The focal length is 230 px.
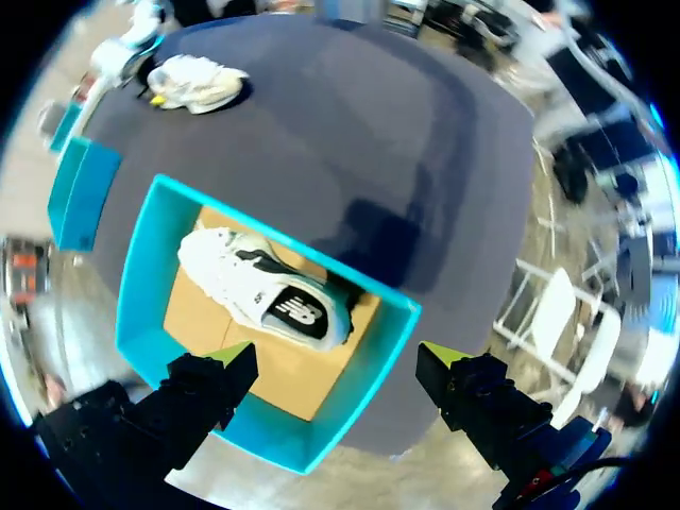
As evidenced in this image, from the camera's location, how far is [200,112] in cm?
34.8

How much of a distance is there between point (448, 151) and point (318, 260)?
1.125ft

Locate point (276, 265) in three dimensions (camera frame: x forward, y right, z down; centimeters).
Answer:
(28.8, -8.1, 0.7)

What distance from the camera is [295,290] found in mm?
312

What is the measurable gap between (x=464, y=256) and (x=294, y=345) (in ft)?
1.09

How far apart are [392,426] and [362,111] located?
0.62m

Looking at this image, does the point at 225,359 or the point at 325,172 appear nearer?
the point at 225,359

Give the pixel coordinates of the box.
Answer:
(137, 277)

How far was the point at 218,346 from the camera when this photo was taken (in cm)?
34.6

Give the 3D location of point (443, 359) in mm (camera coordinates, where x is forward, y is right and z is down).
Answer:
(86, 47, 45)

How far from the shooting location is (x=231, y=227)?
13.76 inches

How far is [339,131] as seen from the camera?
35.7 centimetres

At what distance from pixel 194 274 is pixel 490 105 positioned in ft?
2.33

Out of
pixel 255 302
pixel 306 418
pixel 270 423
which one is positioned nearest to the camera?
pixel 255 302

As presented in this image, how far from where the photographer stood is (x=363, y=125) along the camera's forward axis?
0.36m

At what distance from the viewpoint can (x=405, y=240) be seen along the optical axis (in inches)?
13.99

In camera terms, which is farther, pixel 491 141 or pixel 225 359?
pixel 491 141

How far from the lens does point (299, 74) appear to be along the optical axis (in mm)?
358
